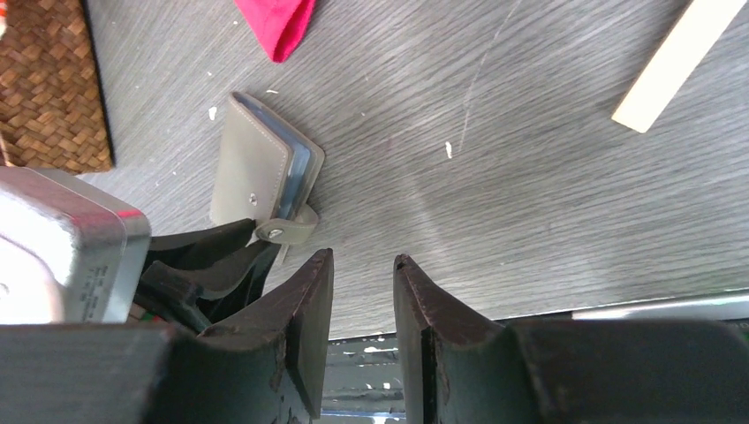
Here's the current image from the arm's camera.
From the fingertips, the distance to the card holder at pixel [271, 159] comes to 10.7 centimetres.
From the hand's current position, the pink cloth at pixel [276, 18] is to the left.
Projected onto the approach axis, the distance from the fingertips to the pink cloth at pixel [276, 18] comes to 12.8 centimetres.
